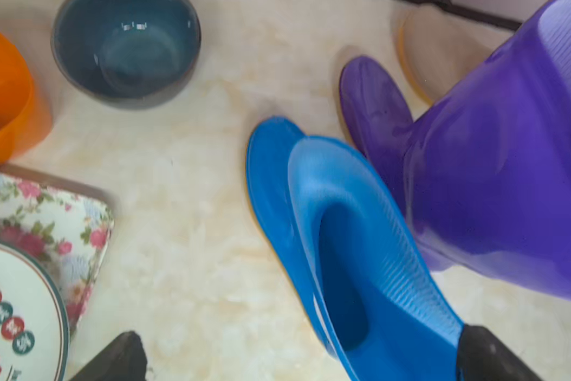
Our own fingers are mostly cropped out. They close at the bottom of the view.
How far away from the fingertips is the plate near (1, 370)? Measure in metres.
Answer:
0.367 m
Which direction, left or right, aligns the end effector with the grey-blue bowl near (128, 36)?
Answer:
left
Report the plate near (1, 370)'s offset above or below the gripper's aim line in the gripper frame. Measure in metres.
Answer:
down by 0.219 m
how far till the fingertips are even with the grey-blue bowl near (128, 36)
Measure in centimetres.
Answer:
36.0 cm
